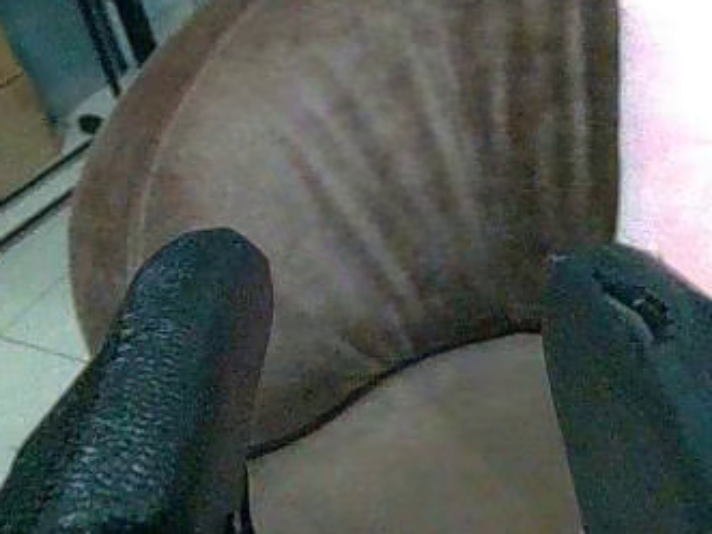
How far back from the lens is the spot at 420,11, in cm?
approx. 65.2 cm
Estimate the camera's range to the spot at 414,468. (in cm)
approx. 63.4 cm
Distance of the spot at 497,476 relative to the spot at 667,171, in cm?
approx. 23.9 cm
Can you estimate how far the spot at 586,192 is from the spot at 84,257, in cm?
approx. 37.1 cm
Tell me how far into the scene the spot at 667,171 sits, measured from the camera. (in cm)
approx. 51.1 cm
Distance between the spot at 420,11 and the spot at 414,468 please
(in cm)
approx. 33.6 cm
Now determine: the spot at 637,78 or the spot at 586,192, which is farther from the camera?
the spot at 586,192
